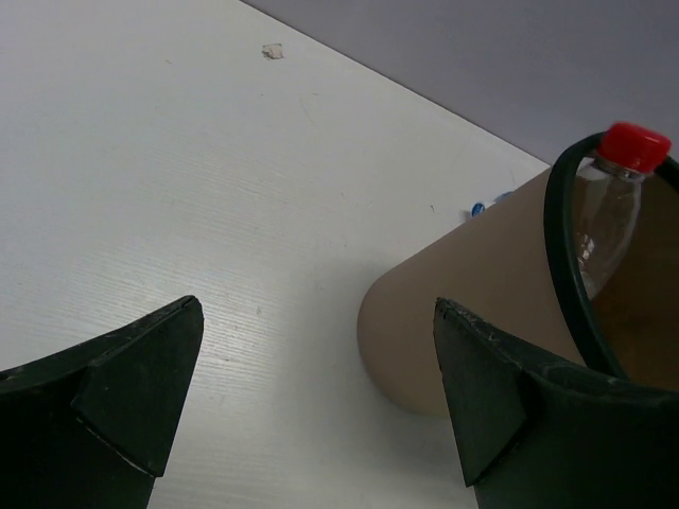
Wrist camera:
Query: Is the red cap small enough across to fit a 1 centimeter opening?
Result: No
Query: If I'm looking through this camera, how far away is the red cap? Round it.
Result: Around 22 centimeters
